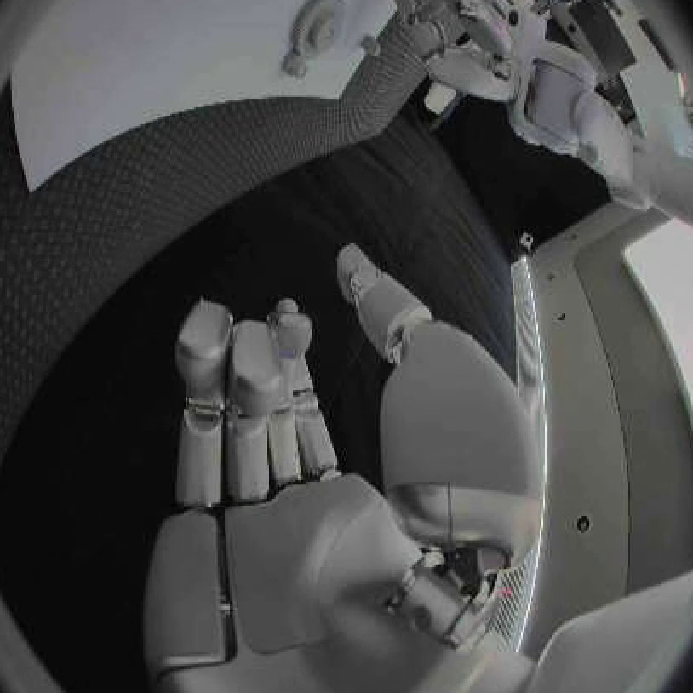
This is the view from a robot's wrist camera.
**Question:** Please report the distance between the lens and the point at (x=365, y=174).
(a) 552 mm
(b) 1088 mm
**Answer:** b

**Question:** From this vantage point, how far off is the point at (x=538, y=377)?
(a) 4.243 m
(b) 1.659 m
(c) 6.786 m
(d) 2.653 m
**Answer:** b

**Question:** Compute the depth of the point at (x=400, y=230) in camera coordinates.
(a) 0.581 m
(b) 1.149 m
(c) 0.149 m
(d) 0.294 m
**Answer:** b

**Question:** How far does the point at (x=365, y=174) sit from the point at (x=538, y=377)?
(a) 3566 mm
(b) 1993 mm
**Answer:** b

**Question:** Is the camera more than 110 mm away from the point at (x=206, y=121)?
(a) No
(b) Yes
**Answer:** b

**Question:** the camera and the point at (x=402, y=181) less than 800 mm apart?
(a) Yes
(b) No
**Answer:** b

